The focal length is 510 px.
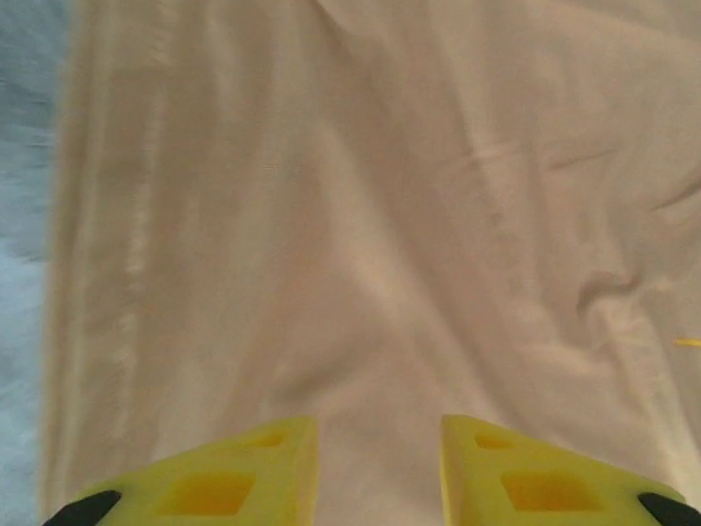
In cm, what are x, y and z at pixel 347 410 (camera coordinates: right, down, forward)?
(-0.1, 4.7, 16.4)

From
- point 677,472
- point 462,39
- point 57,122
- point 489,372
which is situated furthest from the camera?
point 677,472

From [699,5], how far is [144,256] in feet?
0.70

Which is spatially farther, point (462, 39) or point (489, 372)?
point (489, 372)

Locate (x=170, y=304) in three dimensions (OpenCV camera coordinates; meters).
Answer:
(-0.049, 0.011, 0.141)

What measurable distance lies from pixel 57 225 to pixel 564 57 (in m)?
0.16

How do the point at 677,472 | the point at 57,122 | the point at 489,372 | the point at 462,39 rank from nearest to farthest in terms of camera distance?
the point at 57,122 < the point at 462,39 < the point at 489,372 < the point at 677,472

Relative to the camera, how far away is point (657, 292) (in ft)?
0.65

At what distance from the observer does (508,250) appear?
0.17 metres

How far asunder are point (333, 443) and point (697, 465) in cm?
17.8

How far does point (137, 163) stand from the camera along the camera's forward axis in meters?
0.13

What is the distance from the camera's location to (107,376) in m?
0.14

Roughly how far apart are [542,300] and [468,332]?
0.104 ft

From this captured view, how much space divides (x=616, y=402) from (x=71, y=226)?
0.662 feet

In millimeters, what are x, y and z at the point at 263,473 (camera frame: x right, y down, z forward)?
(-12, 29, 70)

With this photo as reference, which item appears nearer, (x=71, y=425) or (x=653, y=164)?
(x=71, y=425)

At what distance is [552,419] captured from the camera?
0.19 m

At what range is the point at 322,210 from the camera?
150mm

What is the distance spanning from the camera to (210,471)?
73 millimetres

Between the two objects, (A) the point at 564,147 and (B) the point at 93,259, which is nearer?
(B) the point at 93,259

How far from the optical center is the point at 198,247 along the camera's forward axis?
141mm

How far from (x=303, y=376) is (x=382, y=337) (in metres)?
0.03

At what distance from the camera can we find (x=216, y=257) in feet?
0.47
